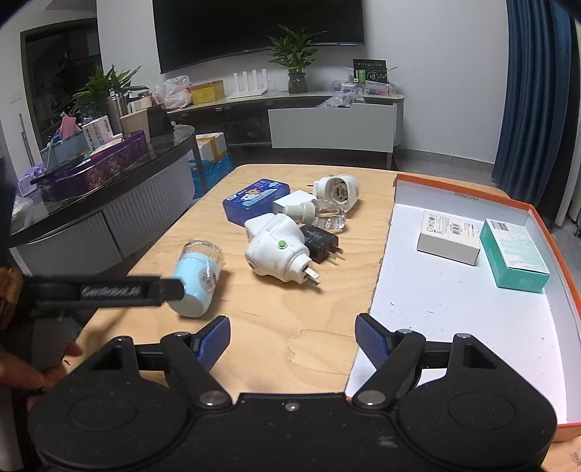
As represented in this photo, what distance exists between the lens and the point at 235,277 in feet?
0.951

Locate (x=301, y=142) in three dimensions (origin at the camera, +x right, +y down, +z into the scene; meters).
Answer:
(0.044, -0.543, 1.232)

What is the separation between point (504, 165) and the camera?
1131 mm

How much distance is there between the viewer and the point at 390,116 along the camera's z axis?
3.403ft

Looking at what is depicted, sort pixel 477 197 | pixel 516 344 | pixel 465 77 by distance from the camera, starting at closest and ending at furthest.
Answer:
pixel 516 344 < pixel 477 197 < pixel 465 77

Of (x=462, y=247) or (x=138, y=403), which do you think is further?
(x=462, y=247)

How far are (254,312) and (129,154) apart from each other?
48.6 centimetres

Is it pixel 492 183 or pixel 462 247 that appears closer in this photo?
pixel 462 247

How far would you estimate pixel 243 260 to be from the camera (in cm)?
31.2

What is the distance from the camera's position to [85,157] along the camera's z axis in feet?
1.615

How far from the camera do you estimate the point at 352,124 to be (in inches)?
43.78

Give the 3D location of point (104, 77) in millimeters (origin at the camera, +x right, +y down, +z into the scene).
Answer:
(-655, -621, 618)

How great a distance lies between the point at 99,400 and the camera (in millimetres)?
46

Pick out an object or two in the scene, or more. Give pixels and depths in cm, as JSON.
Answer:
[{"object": "black charger", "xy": [319, 243], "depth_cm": 29.1}, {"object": "orange-rimmed tray", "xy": [471, 309], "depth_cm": 22.1}, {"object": "teal box", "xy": [513, 260], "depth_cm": 22.3}, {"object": "white box", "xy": [450, 236], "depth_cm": 27.0}]

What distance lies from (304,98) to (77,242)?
117.0cm

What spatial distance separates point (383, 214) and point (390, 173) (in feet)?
0.549

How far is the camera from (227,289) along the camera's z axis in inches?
10.87

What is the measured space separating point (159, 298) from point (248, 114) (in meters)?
1.440
